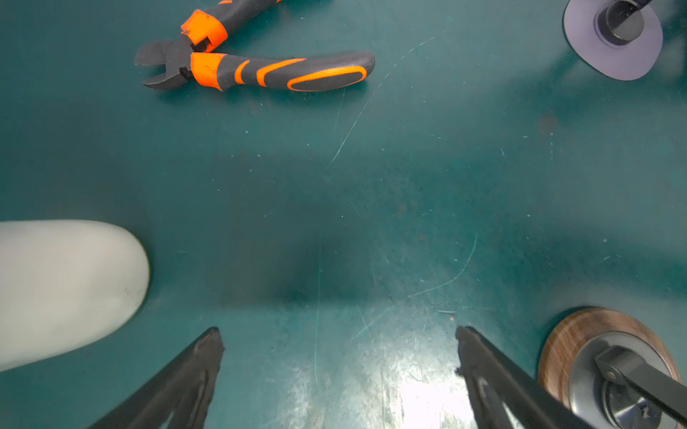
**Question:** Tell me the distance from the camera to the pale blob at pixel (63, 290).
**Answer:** Approximately 10.3 cm.

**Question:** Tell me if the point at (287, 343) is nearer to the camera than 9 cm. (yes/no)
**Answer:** No.

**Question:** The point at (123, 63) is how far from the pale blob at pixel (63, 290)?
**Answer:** Approximately 14.7 cm.

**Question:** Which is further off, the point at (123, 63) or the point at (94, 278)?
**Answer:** The point at (123, 63).

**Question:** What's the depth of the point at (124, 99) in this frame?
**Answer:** Approximately 16.5 cm.

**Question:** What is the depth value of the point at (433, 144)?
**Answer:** Approximately 17.3 cm.

